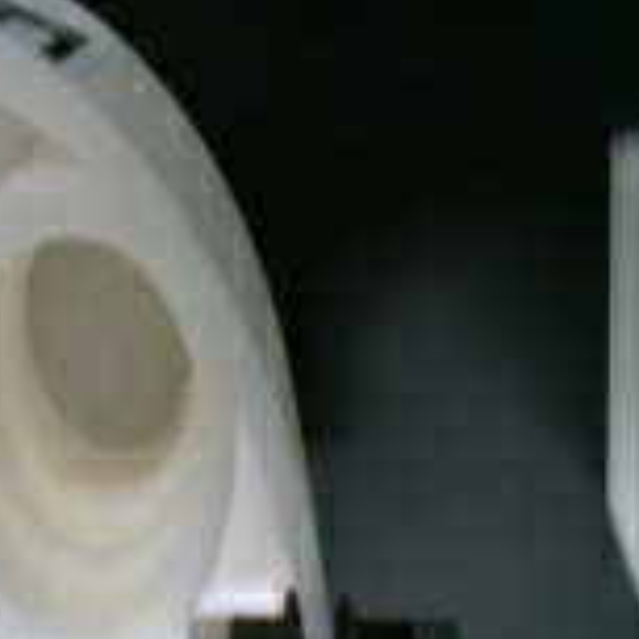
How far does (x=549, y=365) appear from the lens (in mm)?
108

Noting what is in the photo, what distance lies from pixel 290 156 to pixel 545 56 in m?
0.038

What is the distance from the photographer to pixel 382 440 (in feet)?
0.347

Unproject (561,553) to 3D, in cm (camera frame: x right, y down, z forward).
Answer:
(4.0, 2.2, 11.4)

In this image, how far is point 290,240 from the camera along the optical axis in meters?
0.098

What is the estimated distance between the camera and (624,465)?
0.104 meters

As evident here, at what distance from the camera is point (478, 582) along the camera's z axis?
0.369 ft

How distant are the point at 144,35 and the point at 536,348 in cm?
6.6

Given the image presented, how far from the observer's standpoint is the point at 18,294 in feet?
0.354

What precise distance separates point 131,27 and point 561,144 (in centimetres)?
6.4

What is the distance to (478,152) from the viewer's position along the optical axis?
0.330ft

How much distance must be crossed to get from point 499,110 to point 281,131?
0.106ft

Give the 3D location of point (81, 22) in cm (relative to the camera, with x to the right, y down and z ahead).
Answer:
(-3.3, -2.3, 9.0)

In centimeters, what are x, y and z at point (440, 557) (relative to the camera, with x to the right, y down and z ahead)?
(2.0, 2.2, 11.1)

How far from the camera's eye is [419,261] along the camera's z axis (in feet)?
0.334

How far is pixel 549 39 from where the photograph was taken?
0.100m

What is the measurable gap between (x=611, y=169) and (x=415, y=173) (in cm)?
3.0
